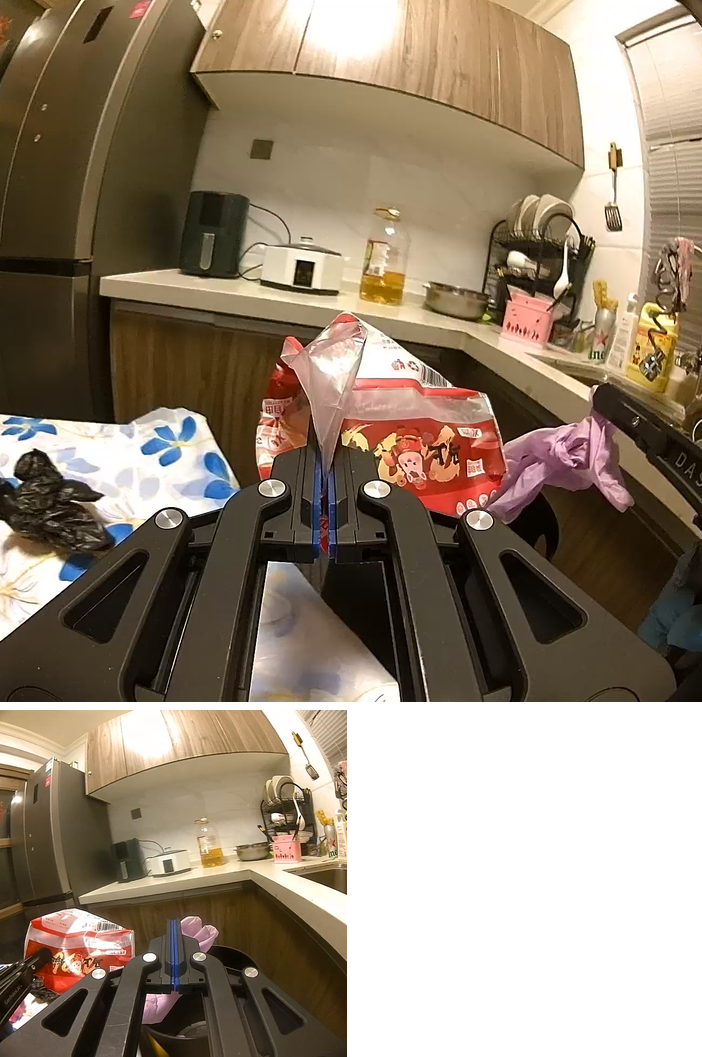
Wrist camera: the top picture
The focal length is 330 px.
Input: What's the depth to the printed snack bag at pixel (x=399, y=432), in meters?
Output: 0.150 m or so.
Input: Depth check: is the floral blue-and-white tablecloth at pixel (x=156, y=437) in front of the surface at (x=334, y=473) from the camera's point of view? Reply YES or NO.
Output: NO
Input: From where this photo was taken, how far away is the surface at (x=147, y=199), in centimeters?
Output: Roughly 81.8 cm from the viewpoint.
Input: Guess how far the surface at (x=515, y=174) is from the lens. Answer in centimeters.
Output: Looks like 126.0 cm.
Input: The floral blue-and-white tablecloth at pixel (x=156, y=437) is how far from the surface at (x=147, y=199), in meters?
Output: I'd say 0.829 m.
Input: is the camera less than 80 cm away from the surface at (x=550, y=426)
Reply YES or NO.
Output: YES
